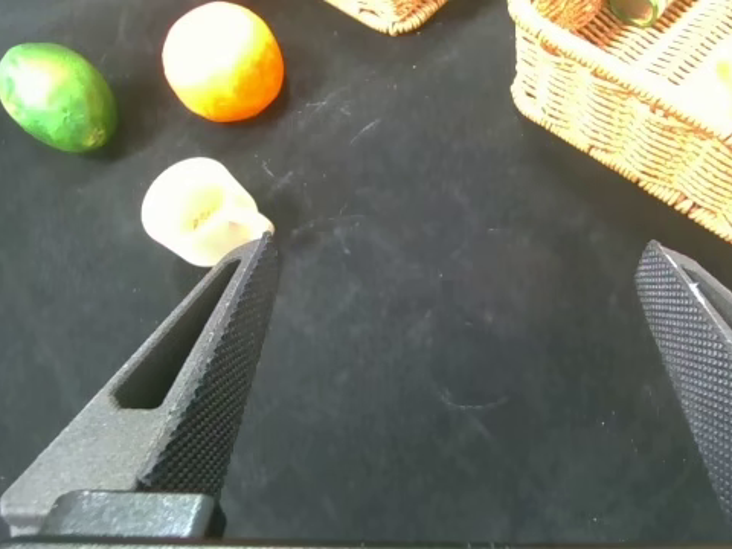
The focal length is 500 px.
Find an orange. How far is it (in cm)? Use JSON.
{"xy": [221, 54], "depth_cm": 30.0}
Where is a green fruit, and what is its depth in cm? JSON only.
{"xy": [52, 89], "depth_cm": 31.5}
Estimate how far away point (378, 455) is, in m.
0.244
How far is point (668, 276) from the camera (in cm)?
11.1
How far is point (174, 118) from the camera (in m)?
0.355
